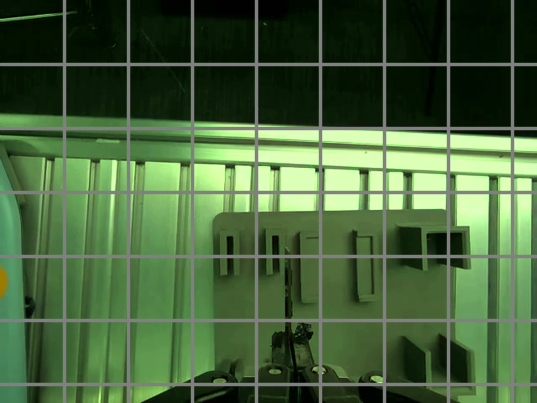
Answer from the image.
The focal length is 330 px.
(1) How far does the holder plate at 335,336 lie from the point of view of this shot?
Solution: 28.2 cm
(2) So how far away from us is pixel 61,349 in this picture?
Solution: 28.1 cm
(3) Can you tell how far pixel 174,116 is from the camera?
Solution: 109.1 cm
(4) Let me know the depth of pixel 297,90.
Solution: 110.7 cm
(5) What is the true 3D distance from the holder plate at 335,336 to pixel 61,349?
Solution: 23.5 cm
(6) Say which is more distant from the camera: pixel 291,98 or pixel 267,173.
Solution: Pixel 291,98
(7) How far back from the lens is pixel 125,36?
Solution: 109.8 cm
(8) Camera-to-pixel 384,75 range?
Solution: 112.2 cm
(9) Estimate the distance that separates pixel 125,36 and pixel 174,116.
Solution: 31.8 cm
